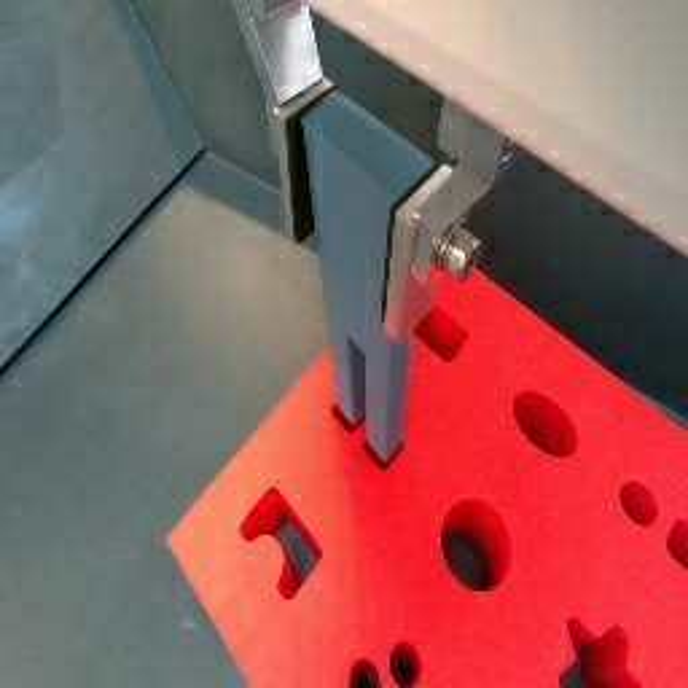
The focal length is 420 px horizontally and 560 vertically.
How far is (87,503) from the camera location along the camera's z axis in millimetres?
290

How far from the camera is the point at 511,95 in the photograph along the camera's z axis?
69 mm

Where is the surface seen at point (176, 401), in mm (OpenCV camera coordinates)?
(-122, 33, 319)

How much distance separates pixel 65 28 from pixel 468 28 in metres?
0.44

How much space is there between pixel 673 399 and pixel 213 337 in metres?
0.34

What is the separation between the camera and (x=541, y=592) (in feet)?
0.66

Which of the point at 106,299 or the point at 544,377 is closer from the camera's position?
the point at 544,377

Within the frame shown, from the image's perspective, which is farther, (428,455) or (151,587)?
(151,587)

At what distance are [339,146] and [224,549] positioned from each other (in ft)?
0.56

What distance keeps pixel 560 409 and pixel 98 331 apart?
13.83 inches

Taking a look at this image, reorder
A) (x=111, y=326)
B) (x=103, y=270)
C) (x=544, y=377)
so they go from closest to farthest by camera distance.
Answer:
(x=544, y=377), (x=111, y=326), (x=103, y=270)

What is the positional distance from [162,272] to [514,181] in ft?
0.96

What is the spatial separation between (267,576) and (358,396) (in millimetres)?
84

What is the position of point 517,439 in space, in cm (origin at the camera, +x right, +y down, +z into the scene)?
(10.2, 4.0, 23.5)

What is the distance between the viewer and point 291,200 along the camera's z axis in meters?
0.14

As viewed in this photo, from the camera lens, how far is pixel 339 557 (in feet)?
0.71

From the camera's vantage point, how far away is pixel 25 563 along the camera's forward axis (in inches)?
10.88

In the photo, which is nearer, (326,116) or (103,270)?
(326,116)

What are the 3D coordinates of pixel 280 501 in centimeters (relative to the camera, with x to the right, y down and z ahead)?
(-3.2, 6.9, 24.3)

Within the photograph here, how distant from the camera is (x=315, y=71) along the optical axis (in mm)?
129

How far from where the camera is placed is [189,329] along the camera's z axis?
1.135ft

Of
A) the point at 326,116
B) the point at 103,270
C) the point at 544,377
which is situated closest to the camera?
the point at 326,116

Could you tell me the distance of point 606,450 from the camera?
22.9cm
